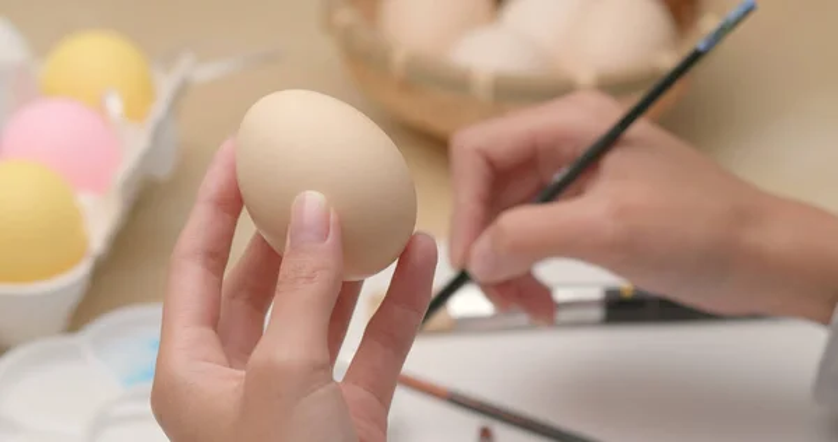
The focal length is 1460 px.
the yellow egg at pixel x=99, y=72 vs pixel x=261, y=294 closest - Pixel x=261, y=294
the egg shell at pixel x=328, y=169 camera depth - 38 centimetres
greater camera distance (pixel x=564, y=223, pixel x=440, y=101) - Pixel x=440, y=101
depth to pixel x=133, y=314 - 53 centimetres
